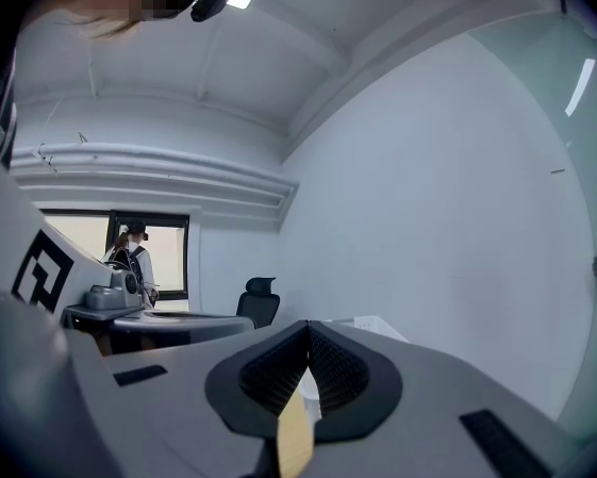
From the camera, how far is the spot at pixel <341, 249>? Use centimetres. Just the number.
118.9

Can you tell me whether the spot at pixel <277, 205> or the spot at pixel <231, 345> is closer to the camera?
spot at pixel <231, 345>

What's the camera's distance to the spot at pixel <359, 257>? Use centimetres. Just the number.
105.0

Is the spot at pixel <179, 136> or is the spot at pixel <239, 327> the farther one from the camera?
spot at pixel <179, 136>

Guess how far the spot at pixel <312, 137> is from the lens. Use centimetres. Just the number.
156.4

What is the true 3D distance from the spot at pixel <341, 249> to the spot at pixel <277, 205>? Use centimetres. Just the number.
120.0

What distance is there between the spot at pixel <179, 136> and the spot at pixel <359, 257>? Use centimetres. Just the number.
216.7

